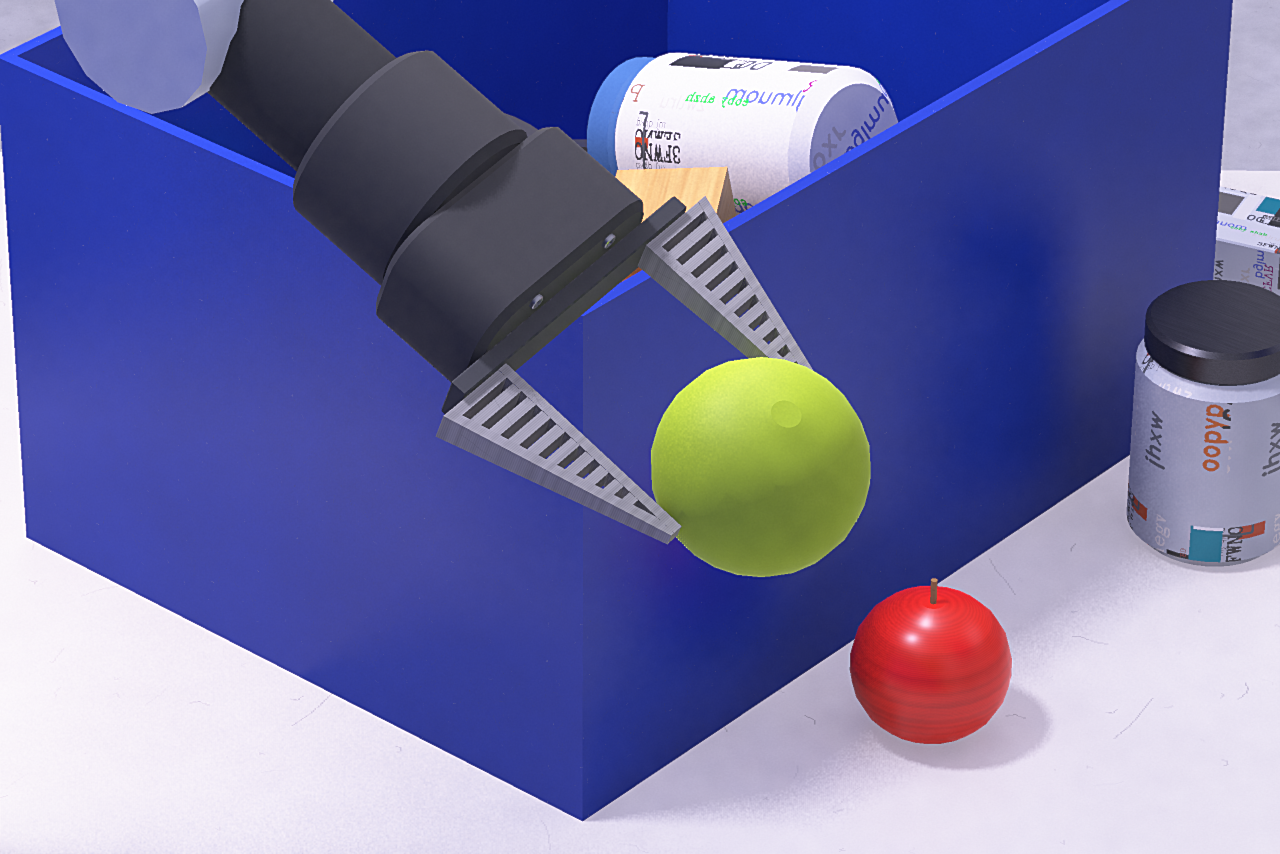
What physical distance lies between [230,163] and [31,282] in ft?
0.484

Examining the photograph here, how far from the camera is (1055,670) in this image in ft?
7.011

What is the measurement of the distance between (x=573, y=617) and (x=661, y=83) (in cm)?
26.5

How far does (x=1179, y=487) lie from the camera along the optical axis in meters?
2.180

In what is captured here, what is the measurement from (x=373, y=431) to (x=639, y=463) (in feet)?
0.359

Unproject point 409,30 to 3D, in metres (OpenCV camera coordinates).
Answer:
(-0.096, -0.166, 2.283)

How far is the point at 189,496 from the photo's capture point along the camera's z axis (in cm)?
213.0

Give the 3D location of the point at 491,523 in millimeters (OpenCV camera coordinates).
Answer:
(-55, 36, 2014)

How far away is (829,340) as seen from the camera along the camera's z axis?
2.064 metres

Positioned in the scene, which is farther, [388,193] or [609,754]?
[609,754]

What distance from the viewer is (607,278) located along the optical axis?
1.671m

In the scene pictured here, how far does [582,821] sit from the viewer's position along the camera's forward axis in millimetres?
2049

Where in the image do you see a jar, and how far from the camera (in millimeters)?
[1207, 424], 2160 millimeters

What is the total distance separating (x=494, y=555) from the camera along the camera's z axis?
6.628 feet

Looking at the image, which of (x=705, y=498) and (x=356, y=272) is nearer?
(x=705, y=498)

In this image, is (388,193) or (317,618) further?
(317,618)

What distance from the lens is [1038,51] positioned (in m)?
2.108

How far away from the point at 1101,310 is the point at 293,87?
2.043 ft
